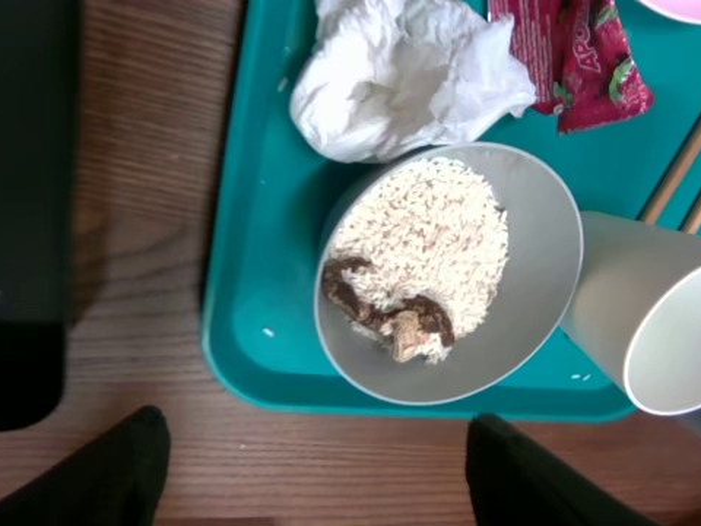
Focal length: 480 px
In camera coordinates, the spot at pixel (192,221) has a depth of 8 in.
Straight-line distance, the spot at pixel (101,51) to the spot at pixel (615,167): 10 in.
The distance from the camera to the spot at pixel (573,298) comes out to 9 in.
